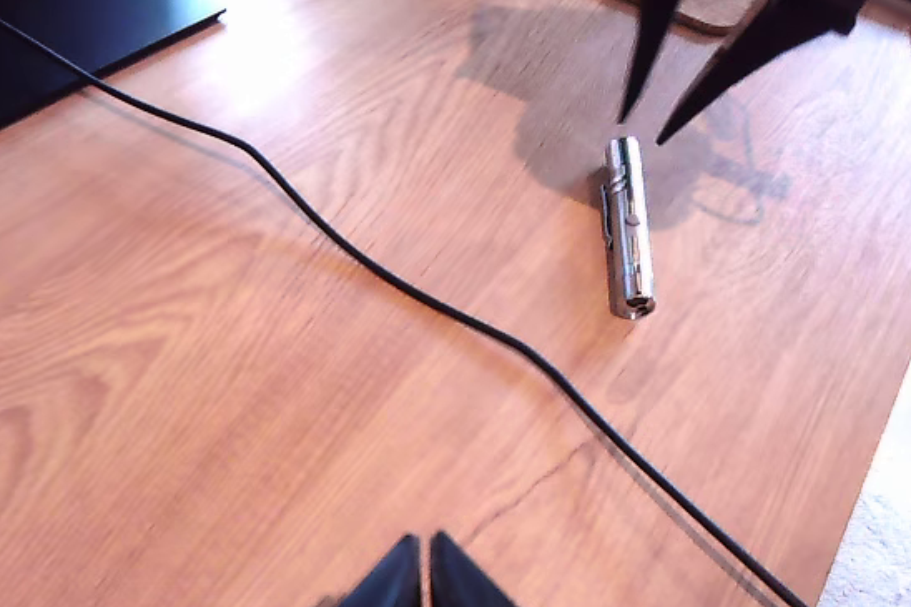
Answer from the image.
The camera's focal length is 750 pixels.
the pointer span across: 22 millimeters.
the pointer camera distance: 357 millimeters.
